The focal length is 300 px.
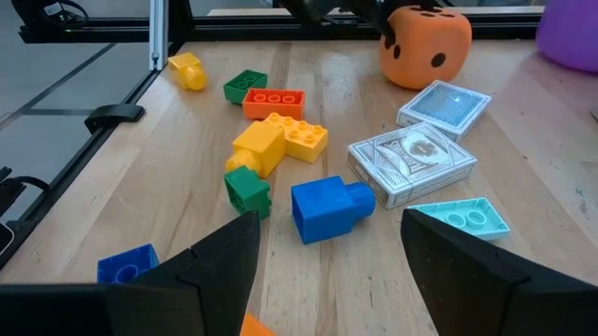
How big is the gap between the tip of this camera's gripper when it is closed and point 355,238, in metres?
0.121

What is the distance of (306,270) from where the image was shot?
204 millimetres

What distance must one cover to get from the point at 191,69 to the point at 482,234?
351 mm

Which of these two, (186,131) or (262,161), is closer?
(262,161)

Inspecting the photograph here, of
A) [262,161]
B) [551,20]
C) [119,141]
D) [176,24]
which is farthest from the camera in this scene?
[176,24]

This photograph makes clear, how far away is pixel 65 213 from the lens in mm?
243

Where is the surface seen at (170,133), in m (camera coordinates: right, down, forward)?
(-0.139, -0.038, 0.322)

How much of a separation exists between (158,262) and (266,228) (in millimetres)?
77

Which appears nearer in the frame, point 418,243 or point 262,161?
point 418,243

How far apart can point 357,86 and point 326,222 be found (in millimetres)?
237

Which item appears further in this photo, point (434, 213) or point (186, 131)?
point (186, 131)

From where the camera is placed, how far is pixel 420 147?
267mm

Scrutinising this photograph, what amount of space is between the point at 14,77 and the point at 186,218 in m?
2.803

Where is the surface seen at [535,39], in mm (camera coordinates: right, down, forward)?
(386, -213, 494)

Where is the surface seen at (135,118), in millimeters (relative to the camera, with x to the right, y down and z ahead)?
(-185, -56, 335)

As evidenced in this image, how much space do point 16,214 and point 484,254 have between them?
32.7cm

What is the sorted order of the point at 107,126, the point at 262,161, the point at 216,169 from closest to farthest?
the point at 262,161, the point at 216,169, the point at 107,126

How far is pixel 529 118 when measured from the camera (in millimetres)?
331

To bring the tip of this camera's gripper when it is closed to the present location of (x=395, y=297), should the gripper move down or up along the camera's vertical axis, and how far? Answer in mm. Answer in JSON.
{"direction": "down", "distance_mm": 62}

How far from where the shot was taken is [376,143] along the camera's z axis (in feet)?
0.890

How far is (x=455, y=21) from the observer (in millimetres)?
321

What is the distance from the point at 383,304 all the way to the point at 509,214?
132mm

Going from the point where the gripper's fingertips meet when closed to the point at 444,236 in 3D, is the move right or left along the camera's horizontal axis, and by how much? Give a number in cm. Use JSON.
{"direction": "right", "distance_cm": 2.7}

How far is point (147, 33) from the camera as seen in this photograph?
1.655 ft

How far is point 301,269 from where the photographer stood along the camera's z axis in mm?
205

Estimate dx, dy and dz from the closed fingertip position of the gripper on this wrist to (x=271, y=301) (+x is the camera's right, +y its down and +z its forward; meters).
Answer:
(-0.029, 0.064, 0.080)

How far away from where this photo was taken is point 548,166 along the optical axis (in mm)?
274
